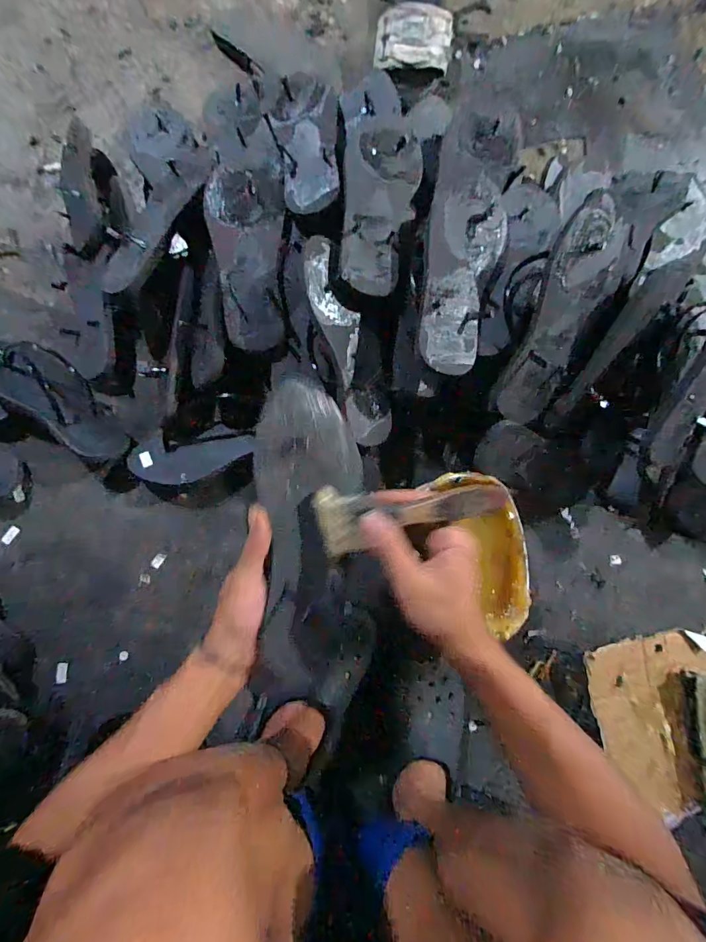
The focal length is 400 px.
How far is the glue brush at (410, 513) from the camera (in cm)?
31.6
